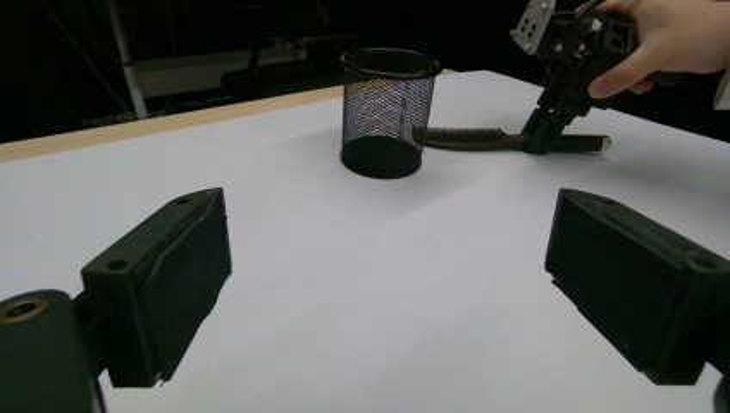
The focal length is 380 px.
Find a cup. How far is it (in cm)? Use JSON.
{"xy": [388, 78], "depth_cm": 29.8}
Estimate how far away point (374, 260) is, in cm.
26.6
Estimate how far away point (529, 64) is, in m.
1.285
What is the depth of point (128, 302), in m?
0.062
